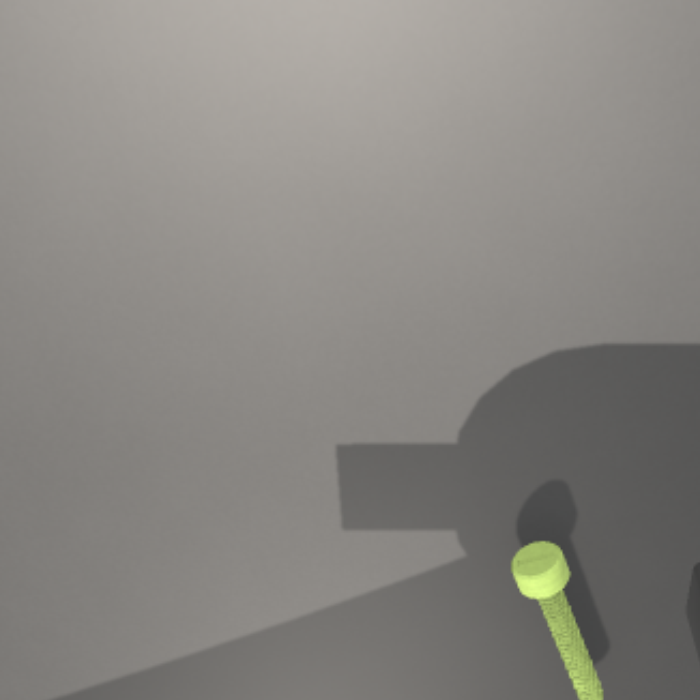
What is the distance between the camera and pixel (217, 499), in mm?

Looks like 135 millimeters.

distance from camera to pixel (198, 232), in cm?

It's about 11.6 centimeters away.

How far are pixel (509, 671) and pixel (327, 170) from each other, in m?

Approximately 0.085 meters.

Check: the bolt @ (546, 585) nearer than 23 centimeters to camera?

Yep

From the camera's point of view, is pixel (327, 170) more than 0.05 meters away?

Yep

